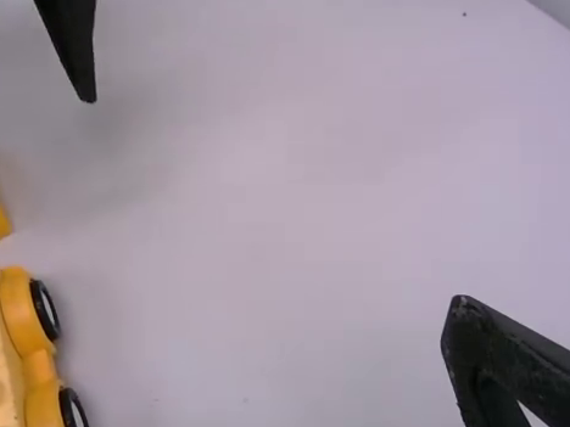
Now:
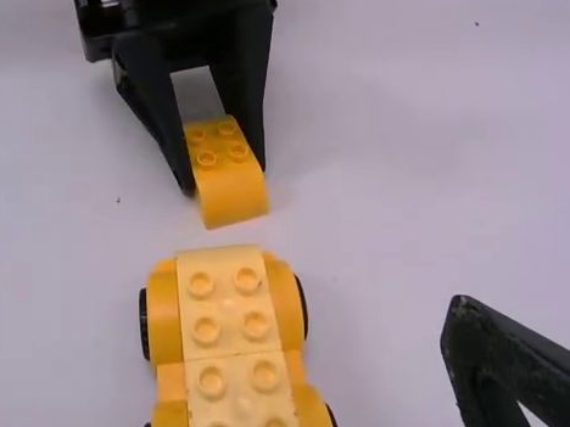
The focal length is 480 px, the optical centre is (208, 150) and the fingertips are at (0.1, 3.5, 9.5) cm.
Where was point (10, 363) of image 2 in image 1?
out of view
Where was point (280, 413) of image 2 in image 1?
[0, 422]
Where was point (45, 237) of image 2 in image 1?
out of view
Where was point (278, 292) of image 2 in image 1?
[9, 307]
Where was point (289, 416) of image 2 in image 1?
[9, 422]
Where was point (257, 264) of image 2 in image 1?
out of view
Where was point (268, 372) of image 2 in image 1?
out of view
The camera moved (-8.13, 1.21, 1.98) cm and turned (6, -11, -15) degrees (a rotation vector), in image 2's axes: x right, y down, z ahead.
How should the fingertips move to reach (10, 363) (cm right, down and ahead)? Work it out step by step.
Match in image 1: out of view, so can't triangulate
Estimated depth ≈ 18.4 cm
Right of the camera ≈ -7.7 cm
Down from the camera ≈ 8.3 cm
From the fingertips = (right, down, depth) − fingertips = (-7.7, 8.3, 18.4) − (0.1, 3.5, 9.5) = (-7.8, 4.8, 8.9) cm
If I closed now, would that point be between the fingertips? no
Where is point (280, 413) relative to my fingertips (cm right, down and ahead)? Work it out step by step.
Match in image 1: (0, 422)
Lens distortion: small
Corrected for the turn = (0, 422) rotated by (-6, 11, 15) degrees = (26, 416)
Parallax in x = 26 − 280 = -254 px
Pixels from centre = 26 − 208 = -182 px
Depth = (focal length × move right − pixels from centre × move ahead) ÷ parallax = (480 × (-8.13) − (-182) × 1.98) ÷ (-254) = (-3902.4 − (-360.36)) ÷ (-254) = -3542.04 ÷ (-254) = 13.9 cm
Right of the camera = (x − centre x) × depth ÷ focal length = (280 − 208) × 13.9 ÷ 480 = 2.1 cm
Down from the camera = (y − centre y) × depth ÷ focal length = (413 − 150) × 13.9 ÷ 480 = 7.6 cm
From the fingertips = (right, down, depth) − fingertips = (2.1, 7.6, 13.9) − (0.1, 3.5, 9.5) = (2.0, 4.1, 4.4) cm
If I closed now, would that point be between the fingertips? no
